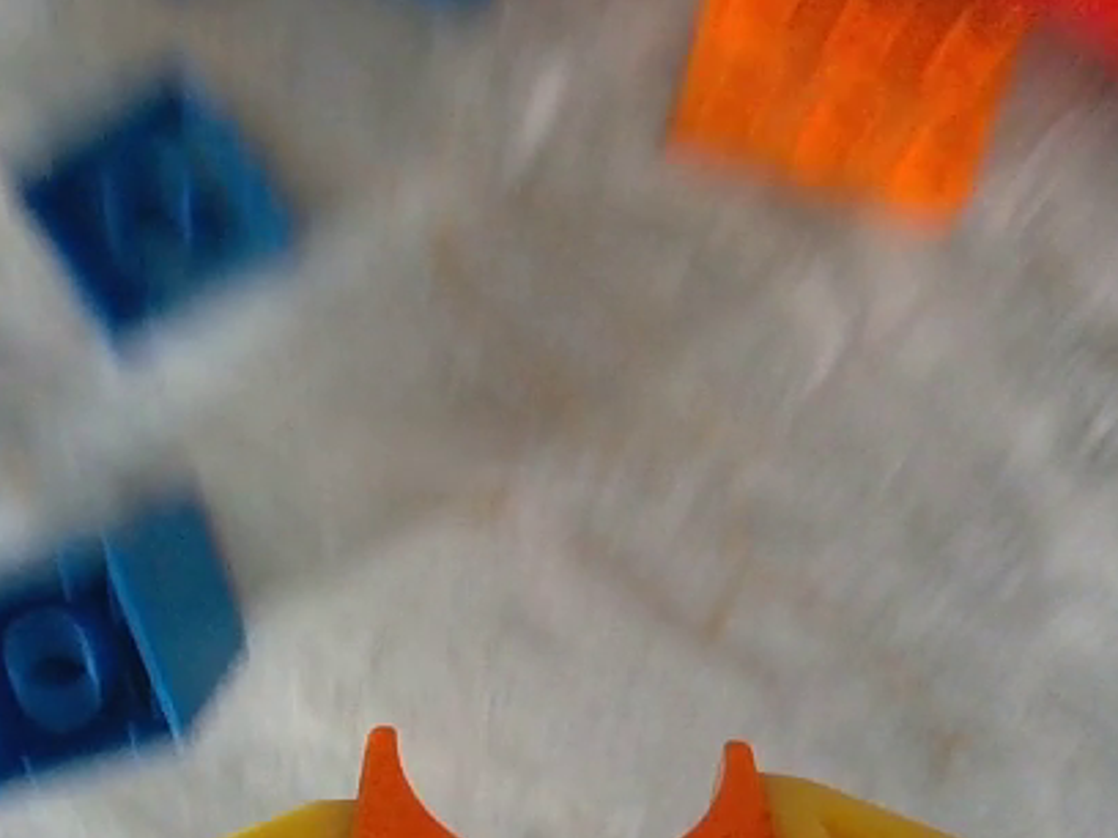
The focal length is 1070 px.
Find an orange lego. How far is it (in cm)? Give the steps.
Position in the image: (848, 72)
Endpoints: (700, 21), (991, 120)
Span in the image = √((991 − 700)² + (120 − 21)²) = 307 px
Actual span ≈ 4.7 cm
Distance from the camera = focal length × actual span / span in the image = 1070 × 4.7 / 307 = 16.4 cm
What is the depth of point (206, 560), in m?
0.186
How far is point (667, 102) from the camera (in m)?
0.181
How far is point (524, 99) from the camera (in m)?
0.180
